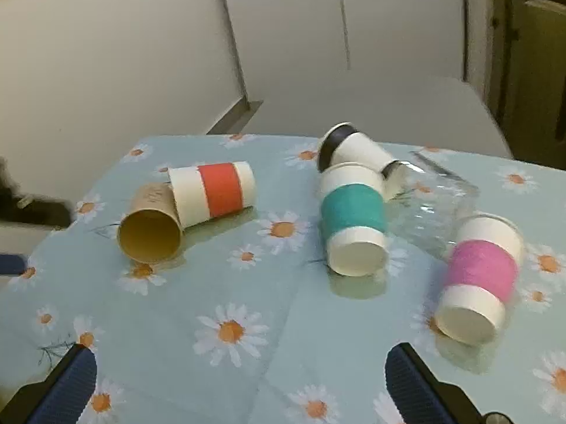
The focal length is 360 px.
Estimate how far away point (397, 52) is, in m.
1.196
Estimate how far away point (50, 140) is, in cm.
76.2
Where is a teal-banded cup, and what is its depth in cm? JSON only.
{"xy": [351, 187], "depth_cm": 31.5}
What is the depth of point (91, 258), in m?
0.422
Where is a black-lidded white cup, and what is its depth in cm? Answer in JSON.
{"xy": [345, 142], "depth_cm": 37.8}
